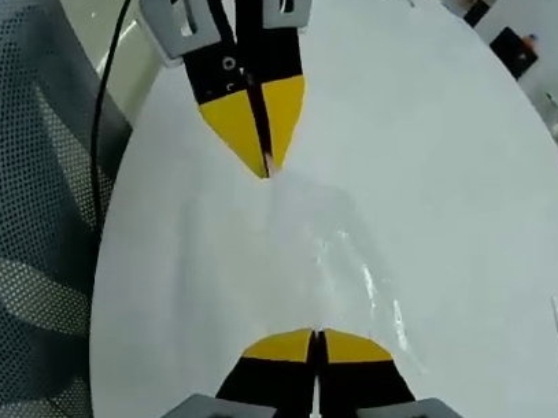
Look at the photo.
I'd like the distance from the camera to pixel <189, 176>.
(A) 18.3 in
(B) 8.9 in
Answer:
B
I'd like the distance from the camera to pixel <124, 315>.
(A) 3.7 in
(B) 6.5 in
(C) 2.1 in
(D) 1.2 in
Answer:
B
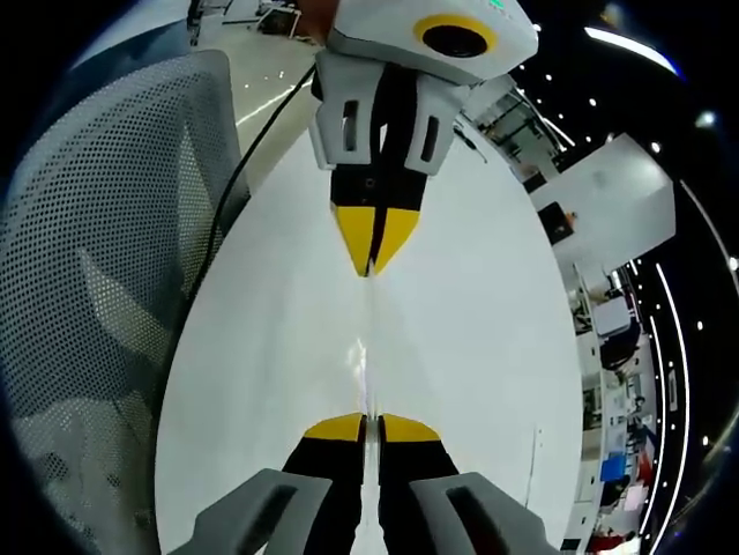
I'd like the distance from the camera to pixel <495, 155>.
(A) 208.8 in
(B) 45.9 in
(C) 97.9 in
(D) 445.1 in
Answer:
B
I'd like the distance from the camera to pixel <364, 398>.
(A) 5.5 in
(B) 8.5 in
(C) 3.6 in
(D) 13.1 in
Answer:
B
